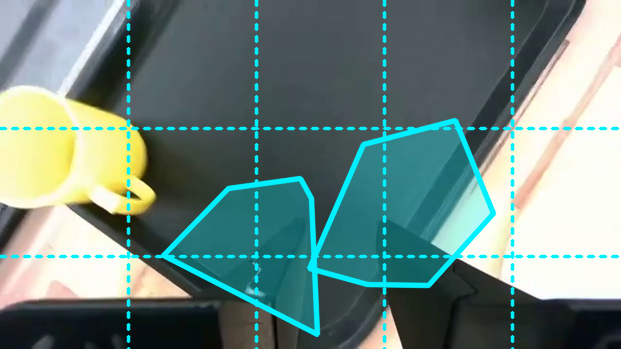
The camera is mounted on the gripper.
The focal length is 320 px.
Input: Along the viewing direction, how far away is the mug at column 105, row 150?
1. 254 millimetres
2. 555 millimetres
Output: 1
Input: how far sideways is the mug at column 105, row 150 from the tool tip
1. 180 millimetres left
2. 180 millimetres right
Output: 1
